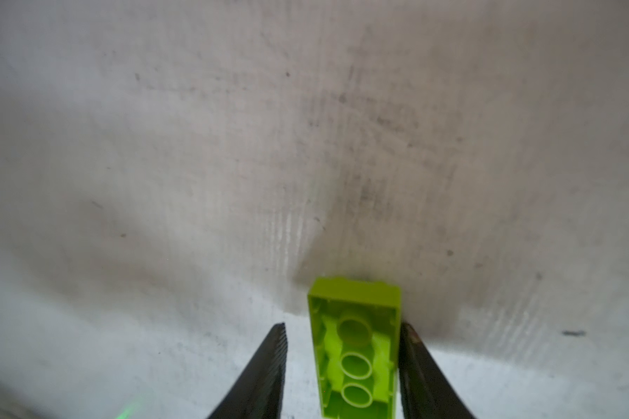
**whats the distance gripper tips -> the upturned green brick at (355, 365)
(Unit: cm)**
0.9 centimetres

